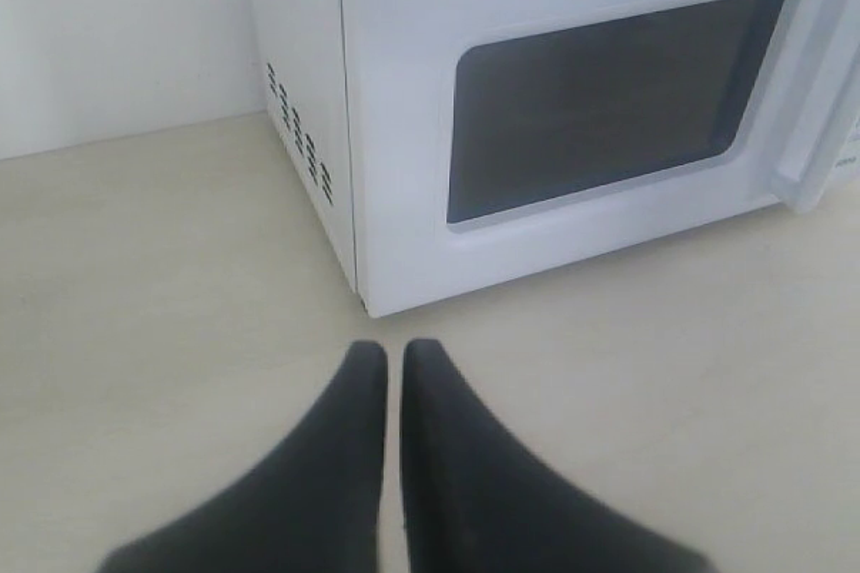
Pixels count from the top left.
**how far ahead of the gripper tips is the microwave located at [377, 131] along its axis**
About 25.5 cm, forward only.

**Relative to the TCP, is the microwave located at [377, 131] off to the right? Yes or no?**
no

